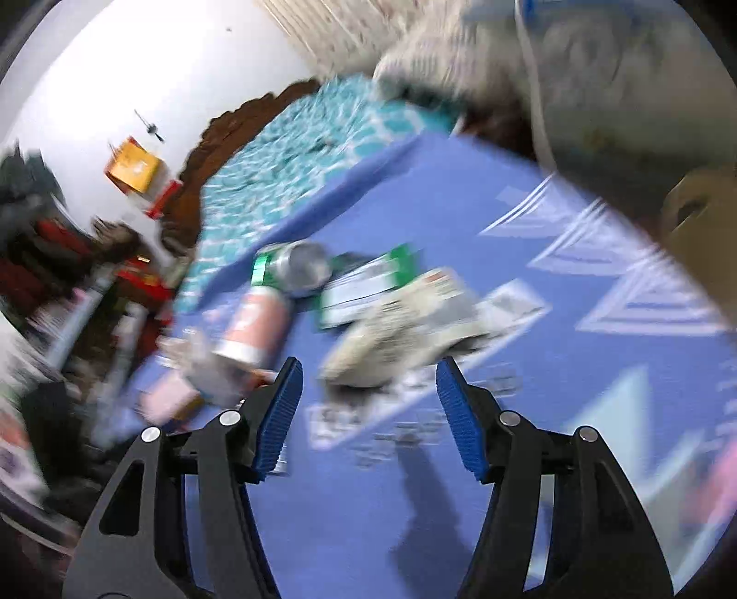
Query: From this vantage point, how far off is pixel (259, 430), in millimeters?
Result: 76 mm
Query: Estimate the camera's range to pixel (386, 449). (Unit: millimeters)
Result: 148 mm
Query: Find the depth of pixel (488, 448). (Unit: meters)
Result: 0.067 m
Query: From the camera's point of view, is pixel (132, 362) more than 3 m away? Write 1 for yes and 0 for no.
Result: 0
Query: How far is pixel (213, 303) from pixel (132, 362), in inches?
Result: 58.9 in
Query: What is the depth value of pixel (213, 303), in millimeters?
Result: 532 mm
